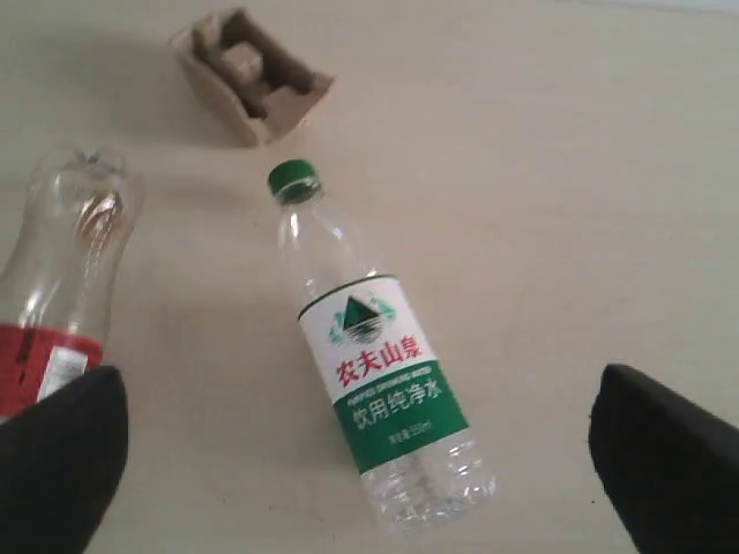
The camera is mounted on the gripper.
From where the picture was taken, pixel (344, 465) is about 32.7 cm away.
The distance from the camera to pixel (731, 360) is 38.2 cm.
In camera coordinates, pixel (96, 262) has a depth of 36.5 cm.
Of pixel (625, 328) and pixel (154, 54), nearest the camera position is pixel (625, 328).
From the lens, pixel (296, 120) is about 38.6 cm away.
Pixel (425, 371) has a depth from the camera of 29.4 cm.
